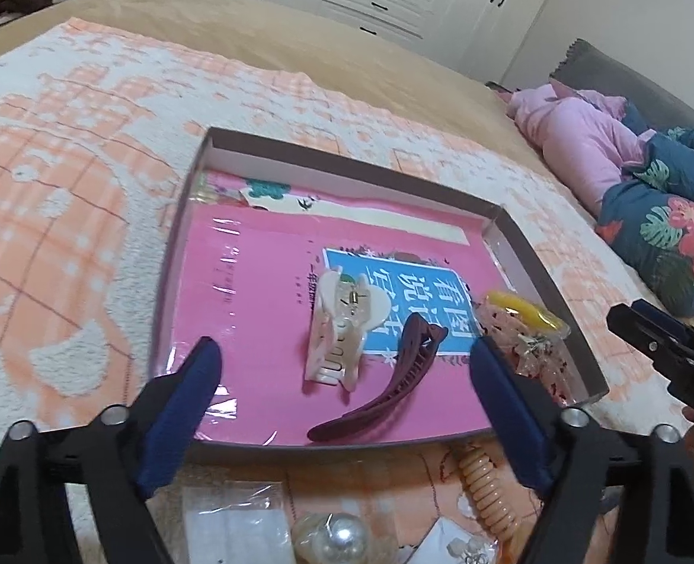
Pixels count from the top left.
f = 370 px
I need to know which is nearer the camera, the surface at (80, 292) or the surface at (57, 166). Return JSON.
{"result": "surface at (80, 292)"}
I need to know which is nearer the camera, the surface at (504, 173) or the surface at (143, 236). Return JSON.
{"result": "surface at (143, 236)"}
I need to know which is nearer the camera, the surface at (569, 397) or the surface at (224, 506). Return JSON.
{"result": "surface at (224, 506)"}
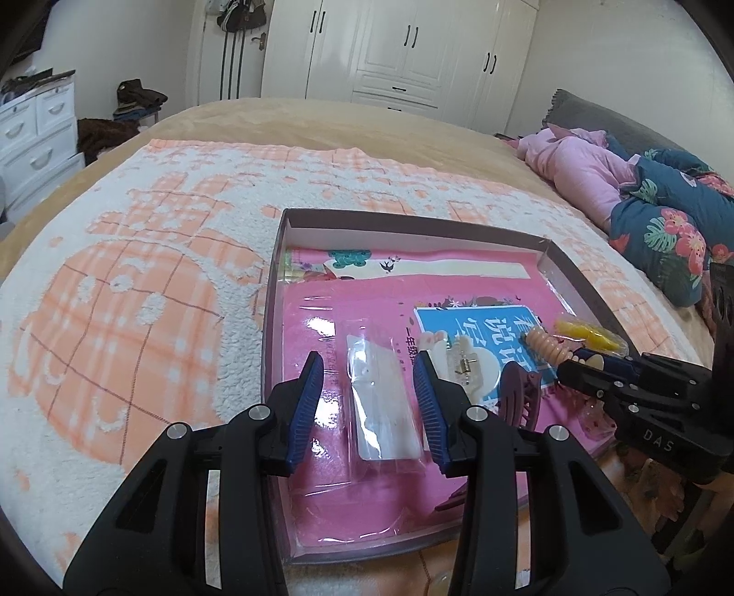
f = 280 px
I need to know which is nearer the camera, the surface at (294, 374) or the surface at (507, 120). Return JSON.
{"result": "surface at (294, 374)"}
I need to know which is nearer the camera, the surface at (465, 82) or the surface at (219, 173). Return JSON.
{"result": "surface at (219, 173)"}
